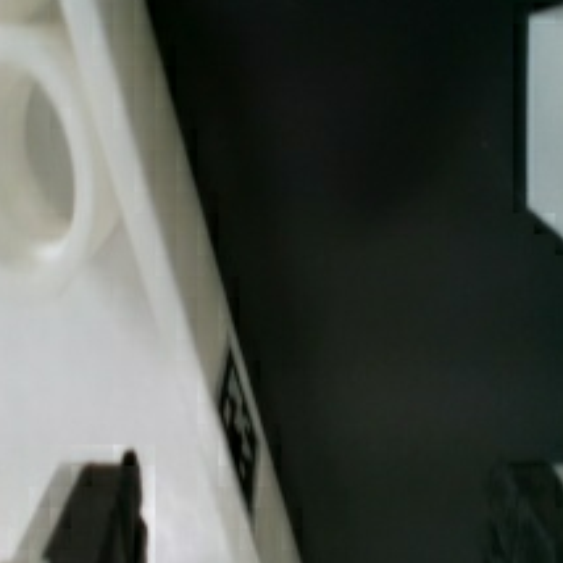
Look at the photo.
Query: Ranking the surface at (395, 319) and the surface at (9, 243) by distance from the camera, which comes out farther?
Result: the surface at (395, 319)
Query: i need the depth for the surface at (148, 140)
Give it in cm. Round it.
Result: 10 cm
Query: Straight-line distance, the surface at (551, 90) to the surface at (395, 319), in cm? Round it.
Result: 5 cm
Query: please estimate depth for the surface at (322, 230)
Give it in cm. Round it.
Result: 12 cm
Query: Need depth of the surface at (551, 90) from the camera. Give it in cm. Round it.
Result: 11 cm
